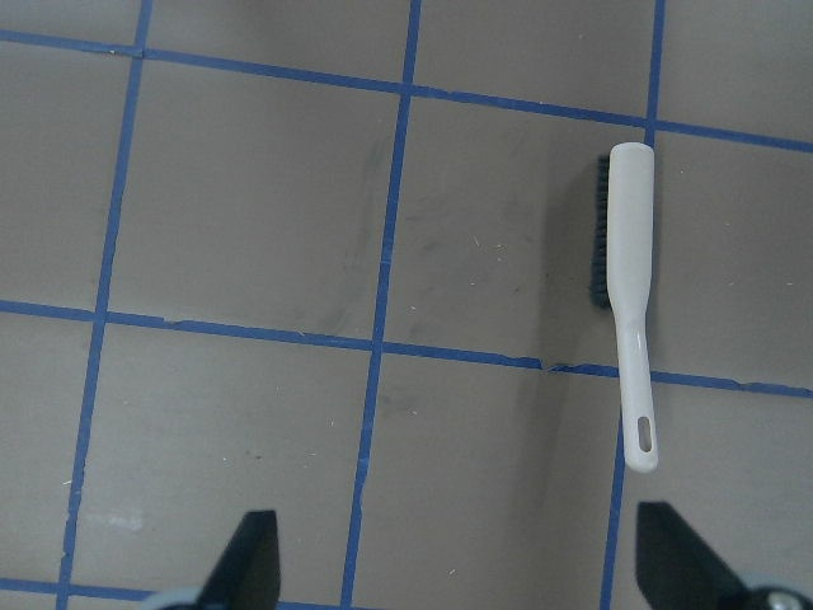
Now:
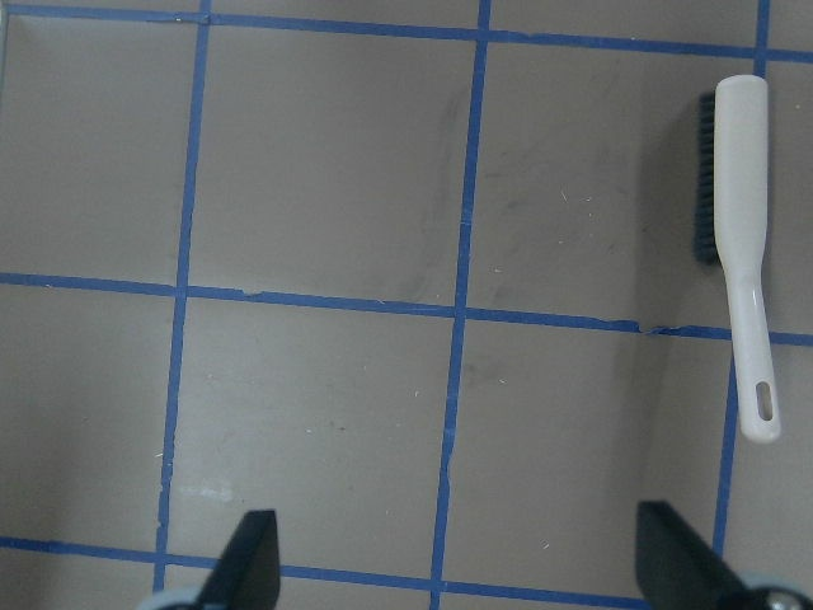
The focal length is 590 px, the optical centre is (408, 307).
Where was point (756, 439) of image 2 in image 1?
[637, 468]
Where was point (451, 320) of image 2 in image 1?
[369, 353]
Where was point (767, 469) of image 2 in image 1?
[652, 497]
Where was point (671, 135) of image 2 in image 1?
[572, 191]
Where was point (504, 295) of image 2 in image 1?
[419, 331]
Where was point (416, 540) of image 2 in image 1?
[327, 567]
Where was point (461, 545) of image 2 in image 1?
[371, 572]
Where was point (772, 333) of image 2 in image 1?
[654, 372]
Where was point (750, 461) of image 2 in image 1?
[632, 489]
